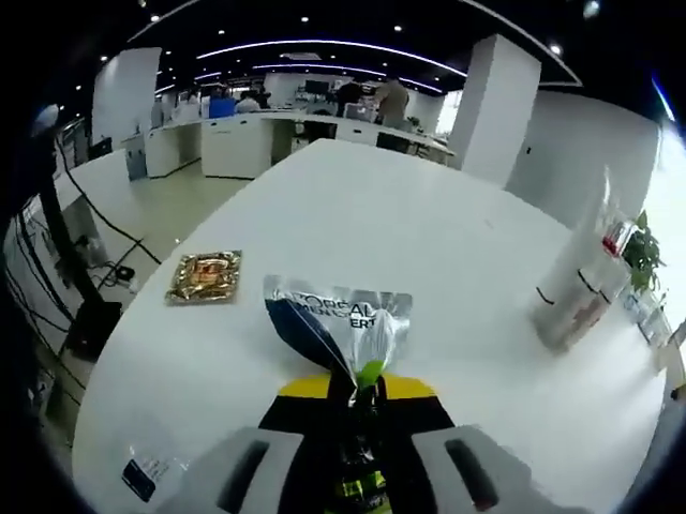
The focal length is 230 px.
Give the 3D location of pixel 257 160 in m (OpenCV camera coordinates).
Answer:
(-0.970, -1.136, 1.961)

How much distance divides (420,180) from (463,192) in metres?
0.14

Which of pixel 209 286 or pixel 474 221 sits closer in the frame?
pixel 209 286

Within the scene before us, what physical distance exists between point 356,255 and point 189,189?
2538 mm

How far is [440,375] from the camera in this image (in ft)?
0.45

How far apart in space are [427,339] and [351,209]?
8.02 inches

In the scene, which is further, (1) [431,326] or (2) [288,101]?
(2) [288,101]

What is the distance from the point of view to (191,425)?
0.08m

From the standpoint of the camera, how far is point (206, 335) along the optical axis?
0.12 m

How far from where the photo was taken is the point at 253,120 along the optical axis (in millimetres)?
1681

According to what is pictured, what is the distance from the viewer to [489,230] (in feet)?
1.18

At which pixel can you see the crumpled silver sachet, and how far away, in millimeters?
[341, 327], 113 millimeters

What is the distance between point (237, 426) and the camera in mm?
87

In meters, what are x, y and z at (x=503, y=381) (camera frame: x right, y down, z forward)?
(0.119, 0.087, 0.135)

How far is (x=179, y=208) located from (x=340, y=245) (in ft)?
6.88

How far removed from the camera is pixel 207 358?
4.40 inches

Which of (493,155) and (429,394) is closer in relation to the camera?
(429,394)

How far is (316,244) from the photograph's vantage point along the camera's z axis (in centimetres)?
22.2
